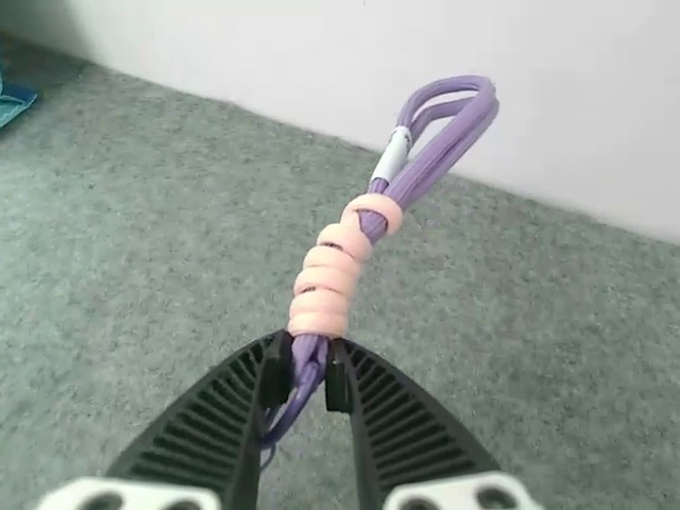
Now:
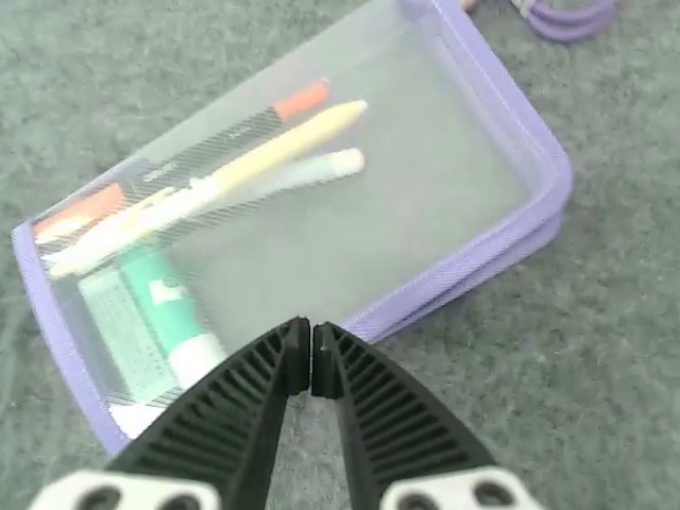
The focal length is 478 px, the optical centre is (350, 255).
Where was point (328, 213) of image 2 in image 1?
out of view
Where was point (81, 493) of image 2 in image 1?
on the gripper
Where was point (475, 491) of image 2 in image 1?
on the gripper
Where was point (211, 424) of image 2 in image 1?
on the gripper
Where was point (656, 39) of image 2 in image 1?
out of view
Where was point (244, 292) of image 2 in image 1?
out of view
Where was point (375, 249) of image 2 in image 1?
out of view
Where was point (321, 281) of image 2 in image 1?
out of view
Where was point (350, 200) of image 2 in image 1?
out of view
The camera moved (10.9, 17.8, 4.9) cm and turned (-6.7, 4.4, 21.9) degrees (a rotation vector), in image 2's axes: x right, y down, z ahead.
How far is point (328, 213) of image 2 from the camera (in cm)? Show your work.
Same point in image 1: out of view, so can't triangulate
Depth by eye: about 22.1 cm
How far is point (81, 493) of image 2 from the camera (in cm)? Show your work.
Same point in image 1: it moves with the camera, so can't triangulate
Depth by eye: about 6.8 cm
